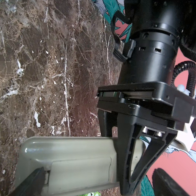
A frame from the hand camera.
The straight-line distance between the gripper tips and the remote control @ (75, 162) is 0.02 meters.
